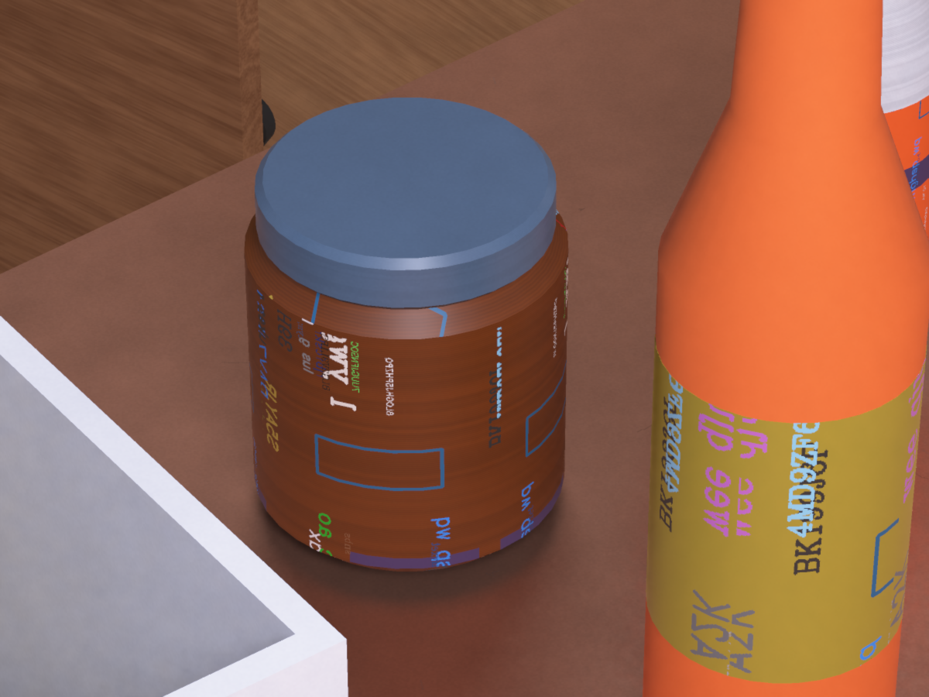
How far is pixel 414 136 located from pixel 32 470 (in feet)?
0.935

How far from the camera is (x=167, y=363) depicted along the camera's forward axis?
1.023 m

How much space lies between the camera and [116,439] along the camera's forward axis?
0.641 metres

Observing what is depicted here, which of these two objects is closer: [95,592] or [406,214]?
[95,592]

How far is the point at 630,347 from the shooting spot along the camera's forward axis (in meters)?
1.028

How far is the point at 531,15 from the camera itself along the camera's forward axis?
2.870 m

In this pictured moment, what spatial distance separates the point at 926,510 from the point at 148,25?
0.799 meters

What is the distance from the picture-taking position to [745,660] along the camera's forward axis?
0.857m

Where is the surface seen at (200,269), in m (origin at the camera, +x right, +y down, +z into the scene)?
(-0.074, -0.022, 1.058)

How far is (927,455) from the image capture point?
99.0 cm

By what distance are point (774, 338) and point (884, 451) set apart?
45 millimetres

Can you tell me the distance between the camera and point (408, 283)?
0.896 m

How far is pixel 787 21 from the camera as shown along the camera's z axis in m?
0.773

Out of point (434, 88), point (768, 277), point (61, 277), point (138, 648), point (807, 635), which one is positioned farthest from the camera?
point (434, 88)

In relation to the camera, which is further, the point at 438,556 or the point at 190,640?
the point at 438,556

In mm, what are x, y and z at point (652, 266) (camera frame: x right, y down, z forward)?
(53, -23, 1058)

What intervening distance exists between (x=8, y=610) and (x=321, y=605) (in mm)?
246
